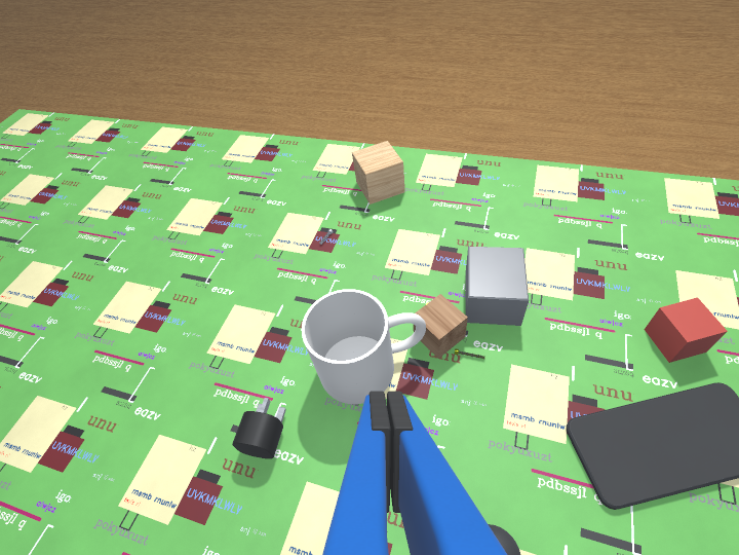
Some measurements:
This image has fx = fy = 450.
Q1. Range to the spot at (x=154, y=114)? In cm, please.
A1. 240.0 centimetres

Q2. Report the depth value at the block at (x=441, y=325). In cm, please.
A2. 44.6 centimetres

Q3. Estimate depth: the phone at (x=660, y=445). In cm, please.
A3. 38.5 centimetres

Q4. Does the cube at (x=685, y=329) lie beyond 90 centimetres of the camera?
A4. nope

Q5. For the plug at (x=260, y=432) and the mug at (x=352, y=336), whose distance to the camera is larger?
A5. the mug

